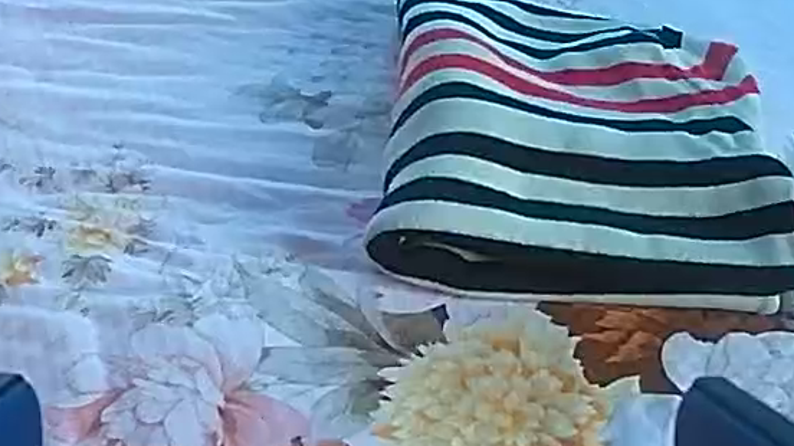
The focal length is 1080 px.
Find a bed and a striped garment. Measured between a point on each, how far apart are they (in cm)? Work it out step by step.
Bed: at (46, 151), depth ≈ 62.4 cm
Striped garment: at (586, 151), depth ≈ 56.7 cm
Gap in the image plane ≈ 30.8 cm
Depth gap = 62.4 - 56.7 = 5.7 cm
Distance = √(gap in the image plane² + depth gap²) = √(30.8² + 5.7²) = 31.3 cm
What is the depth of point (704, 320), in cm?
52.4
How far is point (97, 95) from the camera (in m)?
0.68
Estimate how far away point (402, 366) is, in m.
0.49
